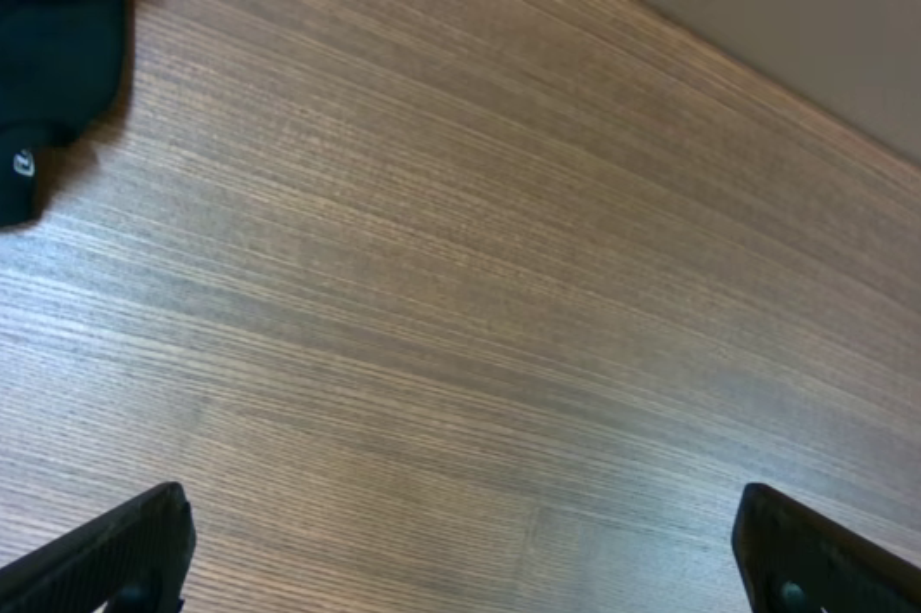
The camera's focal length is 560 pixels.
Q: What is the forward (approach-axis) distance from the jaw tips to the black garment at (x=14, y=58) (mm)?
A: 168 mm
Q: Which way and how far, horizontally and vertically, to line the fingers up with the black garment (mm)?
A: 177 mm to the left; 66 mm up
